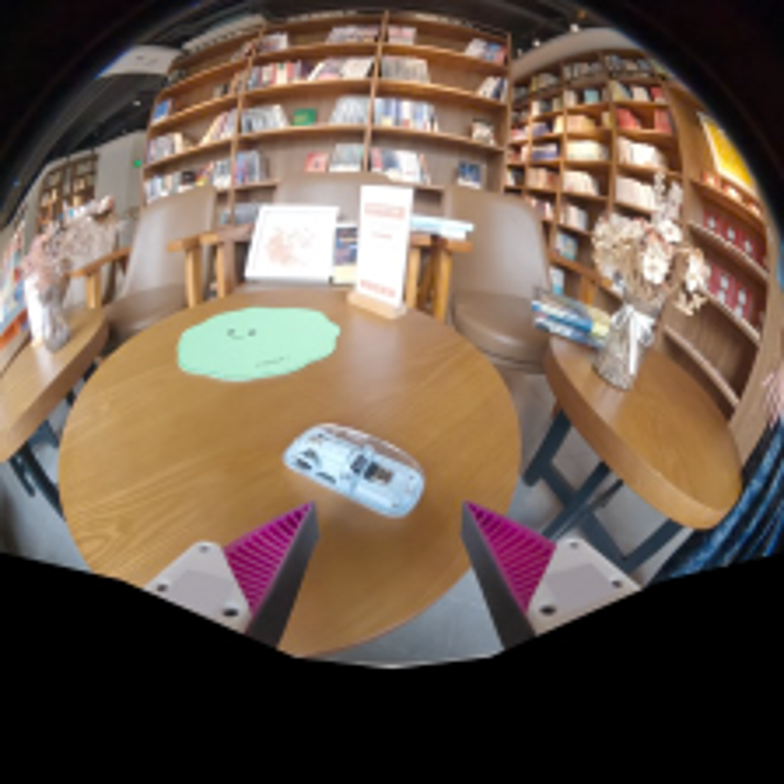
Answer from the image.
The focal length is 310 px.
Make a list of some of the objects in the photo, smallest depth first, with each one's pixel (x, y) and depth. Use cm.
1. glass vase: [631, 330]; 36.0 cm
2. green placemat: [278, 341]; 40.4 cm
3. white sign stand: [383, 243]; 45.9 cm
4. book: [547, 323]; 54.5 cm
5. book: [551, 306]; 55.2 cm
6. brown leather chair: [162, 267]; 91.2 cm
7. white framed picture: [288, 243]; 93.1 cm
8. book: [344, 260]; 94.7 cm
9. brown leather chair: [495, 281]; 107.5 cm
10. book: [344, 155]; 145.0 cm
11. book: [316, 162]; 163.1 cm
12. book: [470, 173]; 163.5 cm

